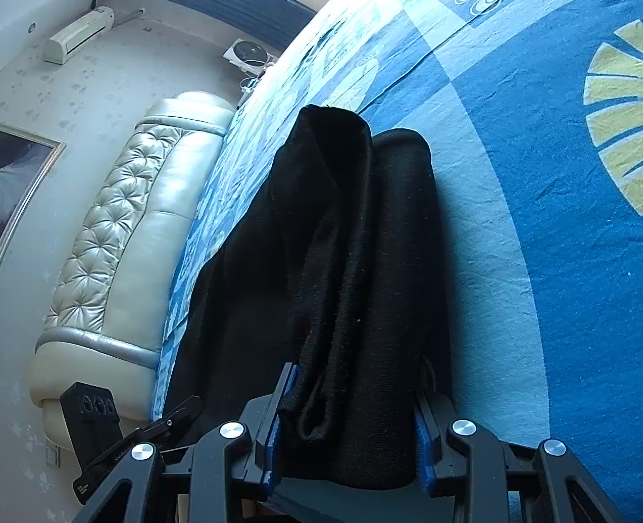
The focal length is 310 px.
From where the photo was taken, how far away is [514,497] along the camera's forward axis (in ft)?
0.202

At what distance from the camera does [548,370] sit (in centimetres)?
7.2

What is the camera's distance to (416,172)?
0.402ft

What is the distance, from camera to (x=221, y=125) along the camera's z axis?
1605 mm

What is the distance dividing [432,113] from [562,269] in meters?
0.130

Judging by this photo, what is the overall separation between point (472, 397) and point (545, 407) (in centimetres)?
2.9

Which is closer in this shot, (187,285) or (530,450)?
(530,450)

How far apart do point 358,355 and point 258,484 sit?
55mm

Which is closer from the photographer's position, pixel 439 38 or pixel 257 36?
pixel 439 38

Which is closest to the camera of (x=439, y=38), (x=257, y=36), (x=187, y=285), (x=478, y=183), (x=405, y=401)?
(x=405, y=401)

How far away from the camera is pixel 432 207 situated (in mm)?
116

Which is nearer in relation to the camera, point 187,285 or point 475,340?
point 475,340

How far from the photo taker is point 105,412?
0.252m

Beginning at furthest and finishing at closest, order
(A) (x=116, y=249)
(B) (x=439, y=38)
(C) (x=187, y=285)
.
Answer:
(A) (x=116, y=249) > (C) (x=187, y=285) > (B) (x=439, y=38)

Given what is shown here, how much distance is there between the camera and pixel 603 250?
0.067 m

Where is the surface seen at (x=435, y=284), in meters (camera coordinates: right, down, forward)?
(0.041, 0.008, 0.106)

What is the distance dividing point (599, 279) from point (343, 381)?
91 mm

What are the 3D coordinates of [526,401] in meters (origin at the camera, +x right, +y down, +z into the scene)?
(0.064, 0.043, 0.074)

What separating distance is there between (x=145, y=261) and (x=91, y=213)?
0.437 m

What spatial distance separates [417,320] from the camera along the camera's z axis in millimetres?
98

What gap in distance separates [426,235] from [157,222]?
53.05 inches

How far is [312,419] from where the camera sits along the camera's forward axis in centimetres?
9.5

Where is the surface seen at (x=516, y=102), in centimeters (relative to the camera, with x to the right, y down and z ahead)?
(9.2, -8.1, 11.4)
